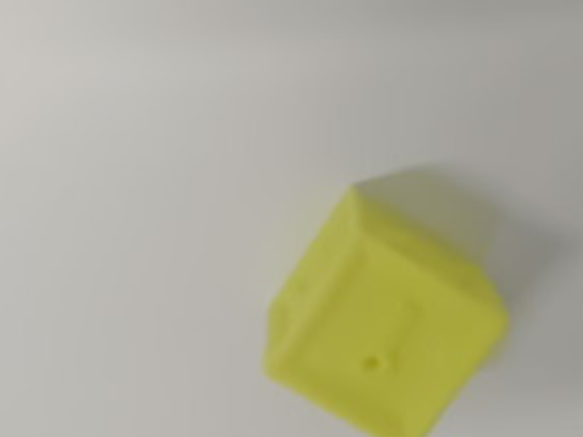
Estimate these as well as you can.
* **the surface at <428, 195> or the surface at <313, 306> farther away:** The surface at <428, 195>.
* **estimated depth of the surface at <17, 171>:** 34.5 cm.
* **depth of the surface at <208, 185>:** 34.6 cm.
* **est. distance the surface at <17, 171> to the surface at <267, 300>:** 9.3 cm.
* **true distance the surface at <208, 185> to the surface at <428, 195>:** 7.3 cm.
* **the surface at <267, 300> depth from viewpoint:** 35.6 cm.
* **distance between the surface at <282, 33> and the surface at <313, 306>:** 9.0 cm.
